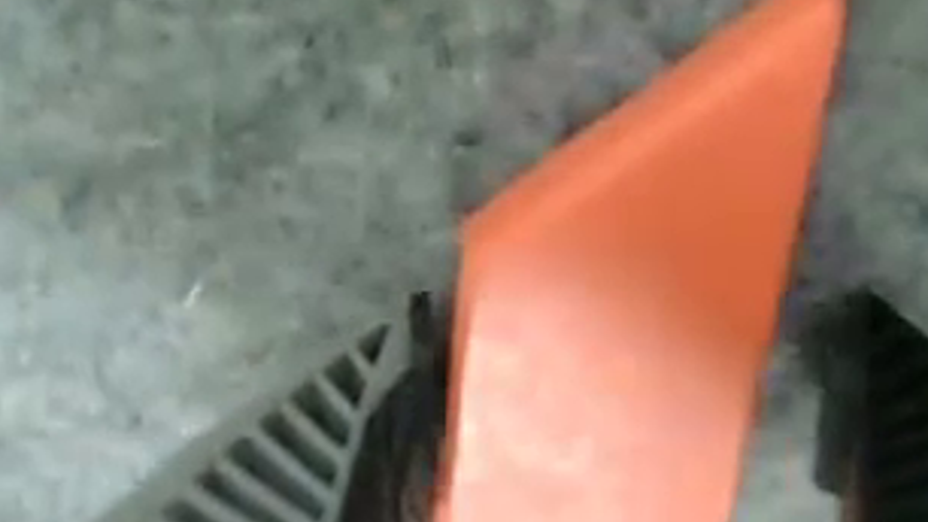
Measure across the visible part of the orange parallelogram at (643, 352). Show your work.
True size ≈ 2.4 cm
Edges: (456, 308), (757, 379)
Size in pixels = √((757 − 456)² + (379 − 308)²) = 309 px
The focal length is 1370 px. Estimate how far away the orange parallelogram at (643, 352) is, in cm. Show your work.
Distance from the camera = focal length × true size ÷ size in pixels = 1370 × 2.4 ÷ 309 = 10.6 cm
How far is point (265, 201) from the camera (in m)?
0.107
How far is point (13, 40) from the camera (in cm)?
10.2
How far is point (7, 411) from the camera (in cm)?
11.5
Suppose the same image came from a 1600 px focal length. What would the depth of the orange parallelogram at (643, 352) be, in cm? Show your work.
Distance from the camera = focal length × true size ÷ size in pixels = 1600 × 2.4 ÷ 309 = 12.4 cm
